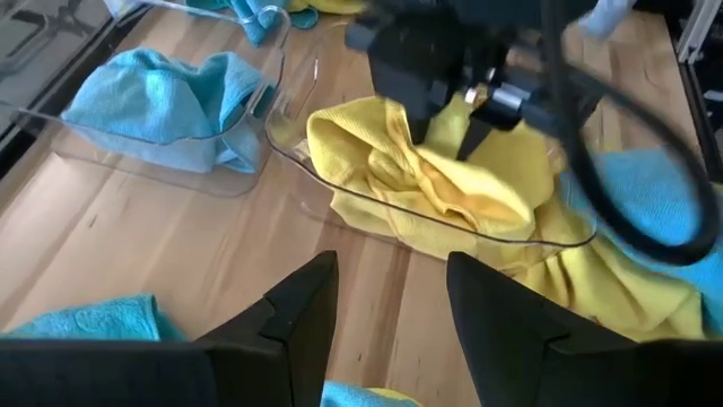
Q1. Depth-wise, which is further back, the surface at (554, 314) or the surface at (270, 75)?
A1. surface at (270, 75)

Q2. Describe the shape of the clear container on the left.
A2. It is an open-topped rectangular box with rounded corners.

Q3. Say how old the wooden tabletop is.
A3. I can't tell the tabletop's age from the photo.

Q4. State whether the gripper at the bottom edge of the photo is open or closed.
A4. It is open.

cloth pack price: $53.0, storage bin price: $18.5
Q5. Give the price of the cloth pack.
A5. $53.0

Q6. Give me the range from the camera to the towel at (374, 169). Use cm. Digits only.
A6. 32.2

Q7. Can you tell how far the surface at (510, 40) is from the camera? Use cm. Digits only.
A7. 22.1

